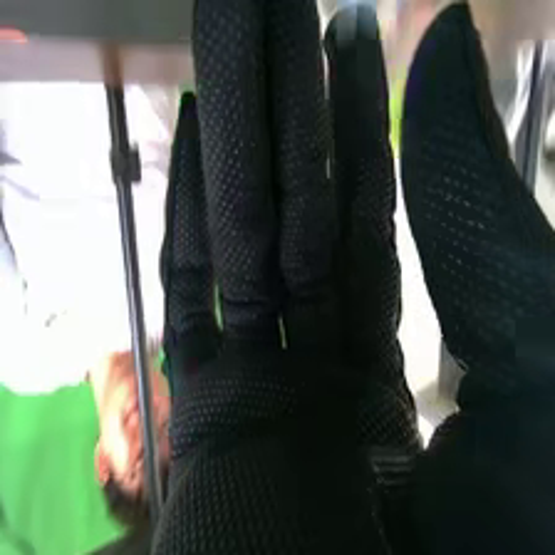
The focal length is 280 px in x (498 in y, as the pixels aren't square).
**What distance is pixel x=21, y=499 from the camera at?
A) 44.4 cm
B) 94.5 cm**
B) 94.5 cm

